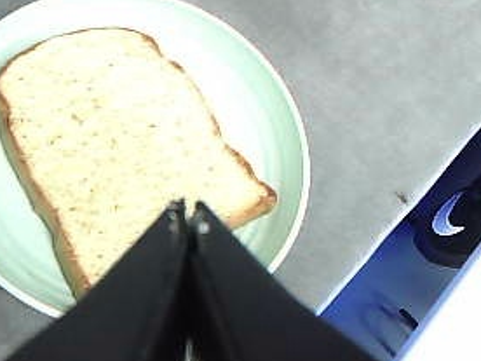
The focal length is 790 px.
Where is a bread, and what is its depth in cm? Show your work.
Location: (110, 131)
Edges: (25, 188), (205, 103)
Apparent size = sqrt((205 - 25)^2 + (188 - 103)^2) = 199 px
Actual size ≈ 11.3 cm
Depth = focal length * actual size / apparent size = 790 * 11.3 / 199 = 44.9 cm
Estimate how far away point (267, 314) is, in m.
0.091
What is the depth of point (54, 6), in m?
0.462
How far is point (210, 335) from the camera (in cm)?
9.8
